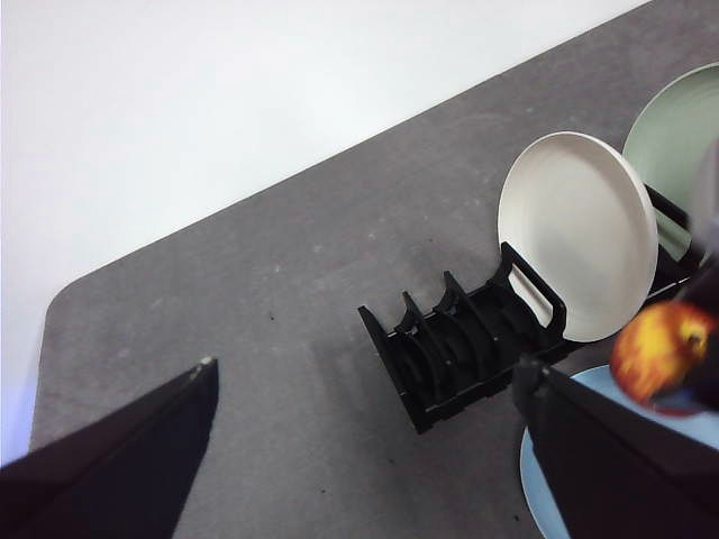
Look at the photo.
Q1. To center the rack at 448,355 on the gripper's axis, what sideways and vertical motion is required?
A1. Right: 8.5 centimeters, down: 19.9 centimeters

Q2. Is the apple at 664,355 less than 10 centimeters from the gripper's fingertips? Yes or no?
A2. No

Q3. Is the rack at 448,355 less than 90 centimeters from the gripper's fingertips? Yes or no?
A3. Yes

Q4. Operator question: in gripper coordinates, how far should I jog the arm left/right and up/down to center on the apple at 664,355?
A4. Right: 15.4 centimeters, down: 6.3 centimeters

